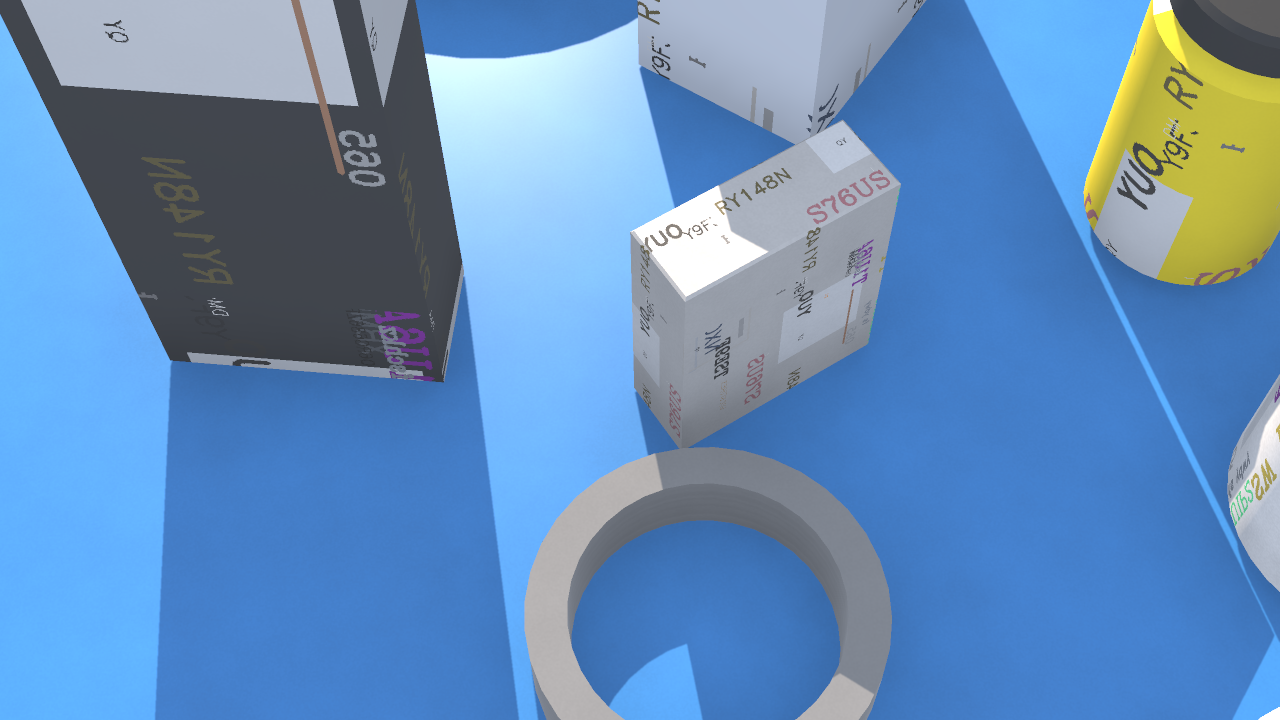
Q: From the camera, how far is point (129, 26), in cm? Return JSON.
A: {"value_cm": 38.3}
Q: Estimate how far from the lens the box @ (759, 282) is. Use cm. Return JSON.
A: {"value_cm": 44.3}
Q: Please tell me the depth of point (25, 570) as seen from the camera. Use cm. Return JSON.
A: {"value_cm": 48.2}
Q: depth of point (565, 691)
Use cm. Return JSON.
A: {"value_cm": 43.6}
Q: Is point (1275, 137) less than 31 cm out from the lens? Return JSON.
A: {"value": false}
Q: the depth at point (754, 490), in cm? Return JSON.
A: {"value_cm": 46.6}
